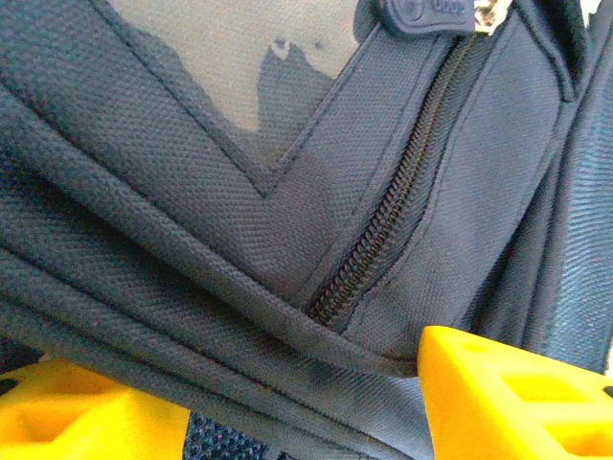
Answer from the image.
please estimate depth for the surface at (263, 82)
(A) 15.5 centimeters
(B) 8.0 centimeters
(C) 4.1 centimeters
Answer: B
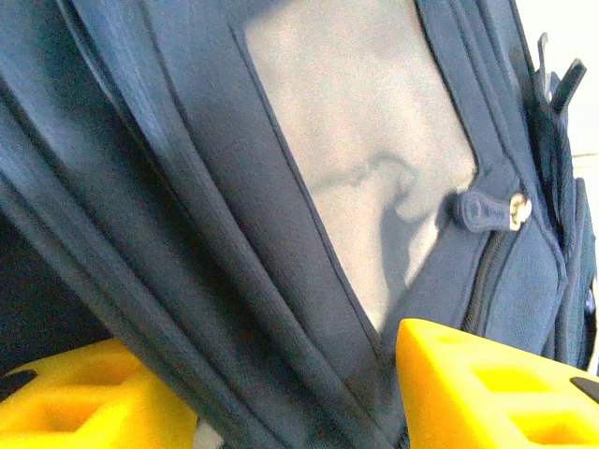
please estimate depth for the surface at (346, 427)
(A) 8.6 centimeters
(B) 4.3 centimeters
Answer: A
